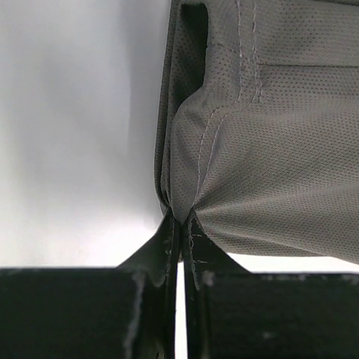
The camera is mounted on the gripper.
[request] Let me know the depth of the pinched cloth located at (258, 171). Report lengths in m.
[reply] Maybe 0.139 m.
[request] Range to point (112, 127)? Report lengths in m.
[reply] Approximately 0.128 m.
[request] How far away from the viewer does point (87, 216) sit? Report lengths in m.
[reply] It's 0.154 m away.
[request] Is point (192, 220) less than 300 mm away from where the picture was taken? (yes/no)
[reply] yes
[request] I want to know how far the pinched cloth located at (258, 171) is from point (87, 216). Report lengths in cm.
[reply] 8.8 cm or so.
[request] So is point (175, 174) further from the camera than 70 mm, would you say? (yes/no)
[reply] yes
